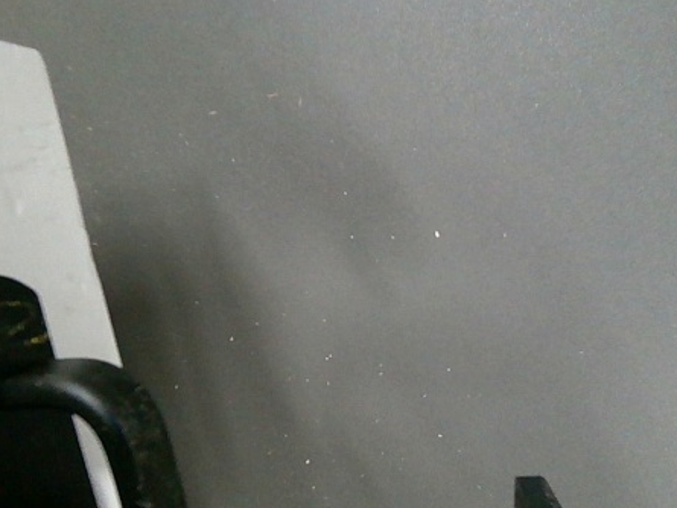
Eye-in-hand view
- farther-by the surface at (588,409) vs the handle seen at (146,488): 0.128 m.
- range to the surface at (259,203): 0.280 m.
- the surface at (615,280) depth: 0.244 m.
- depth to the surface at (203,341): 0.298 m.
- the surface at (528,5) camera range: 0.238 m.
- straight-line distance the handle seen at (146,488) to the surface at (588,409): 0.202 m.
